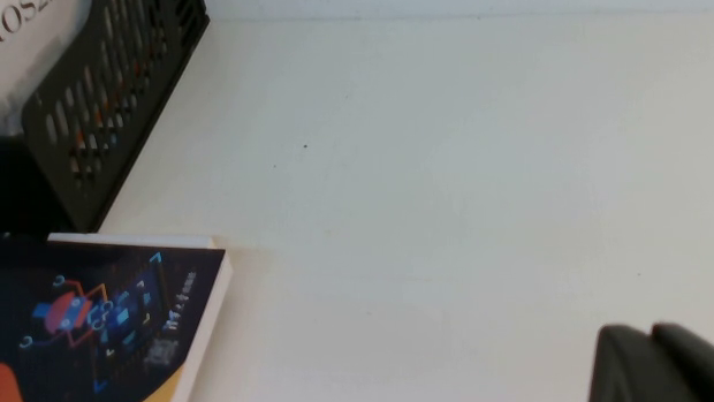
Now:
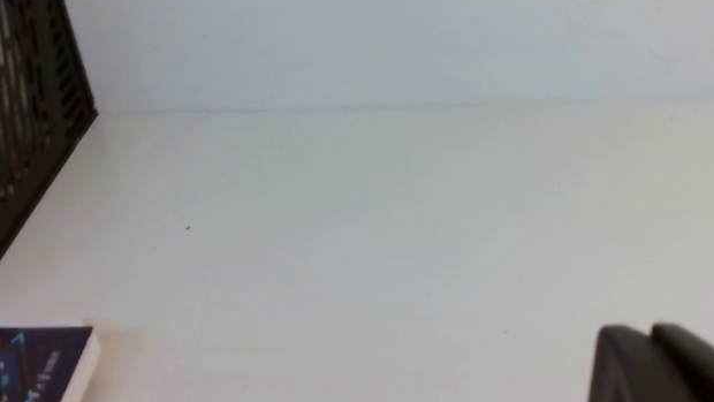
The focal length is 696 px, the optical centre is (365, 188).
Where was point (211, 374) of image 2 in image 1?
[335, 298]
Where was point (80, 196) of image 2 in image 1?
[198, 109]
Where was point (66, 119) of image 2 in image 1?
[181, 27]
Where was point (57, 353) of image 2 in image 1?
[193, 274]
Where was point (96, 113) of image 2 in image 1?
[208, 20]
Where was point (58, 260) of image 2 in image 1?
[183, 175]
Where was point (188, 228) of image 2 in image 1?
[305, 145]
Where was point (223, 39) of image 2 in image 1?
out of view
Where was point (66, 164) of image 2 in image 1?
[182, 74]
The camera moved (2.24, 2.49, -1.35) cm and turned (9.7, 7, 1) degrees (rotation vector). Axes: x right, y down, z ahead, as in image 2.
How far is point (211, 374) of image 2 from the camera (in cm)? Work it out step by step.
In image 1: (335, 298)
Lens distortion: small
With the camera's turn undone = (335, 298) rotated by (-9.7, -7, -1) degrees = (249, 427)
Parallax in y = 427 - 374 = 53 px
Pixels from centre = 427 - 188 = 239 px
Depth = (focal length × move down - pixels from centre × move ahead) / parallax = (696 × 2.49 - 239 × (-1.35)) / 53 = (1733.04 - (-322.65)) / 53 = 2055.69 / 53 = 38.8 cm
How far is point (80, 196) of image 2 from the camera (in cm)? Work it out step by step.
In image 1: (198, 109)
Lens distortion: small
With the camera's turn undone = (198, 109) rotated by (-9.7, -7, -1) degrees = (105, 230)
Parallax in y = 230 - 196 = 34 px
Pixels from centre = 230 - 188 = 42 px
Depth = (focal length × move down - pixels from centre × move ahead) / parallax = (696 × 2.49 - 42 × (-1.35)) / 34 = (1733.04 - (-56.7)) / 34 = 1789.74 / 34 = 52.6 cm
